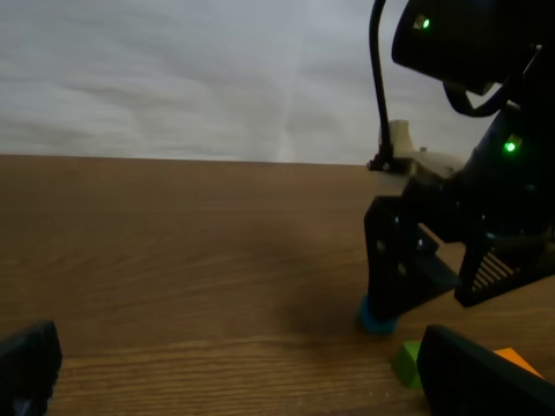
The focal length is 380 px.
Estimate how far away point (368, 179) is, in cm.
67.0
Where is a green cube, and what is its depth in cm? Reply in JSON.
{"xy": [406, 362], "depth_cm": 30.6}
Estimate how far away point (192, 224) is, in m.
0.47
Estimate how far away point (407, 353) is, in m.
0.31
